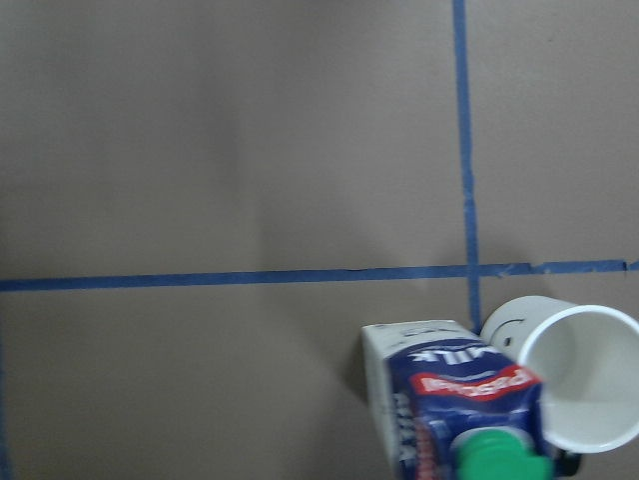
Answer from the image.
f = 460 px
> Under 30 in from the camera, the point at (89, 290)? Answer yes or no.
Yes
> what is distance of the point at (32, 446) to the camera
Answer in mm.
The point at (32, 446) sits about 380 mm away.
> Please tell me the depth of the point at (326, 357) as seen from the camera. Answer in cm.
It's roughly 38.0 cm from the lens.
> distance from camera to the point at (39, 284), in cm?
37.8 cm, roughly.
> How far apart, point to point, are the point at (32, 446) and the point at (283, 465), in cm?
Approximately 20.7 cm.
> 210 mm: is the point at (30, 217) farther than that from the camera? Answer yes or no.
Yes
